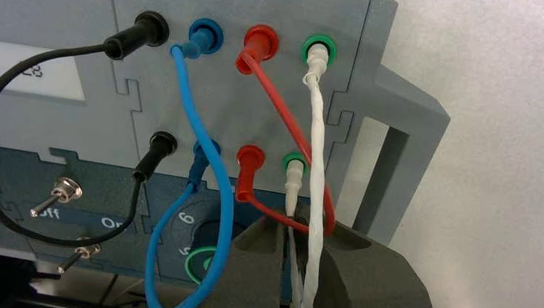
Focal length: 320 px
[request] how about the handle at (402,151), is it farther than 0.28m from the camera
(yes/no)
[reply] No
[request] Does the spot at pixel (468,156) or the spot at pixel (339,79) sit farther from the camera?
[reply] spot at pixel (468,156)
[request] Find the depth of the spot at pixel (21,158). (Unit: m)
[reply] 0.181
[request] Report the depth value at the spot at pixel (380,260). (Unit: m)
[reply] 0.080
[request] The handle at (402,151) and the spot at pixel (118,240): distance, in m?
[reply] 0.189
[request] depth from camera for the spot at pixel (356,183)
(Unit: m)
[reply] 0.267
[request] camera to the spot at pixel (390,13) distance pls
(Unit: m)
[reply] 0.117
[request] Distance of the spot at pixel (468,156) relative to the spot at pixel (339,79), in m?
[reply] 0.168
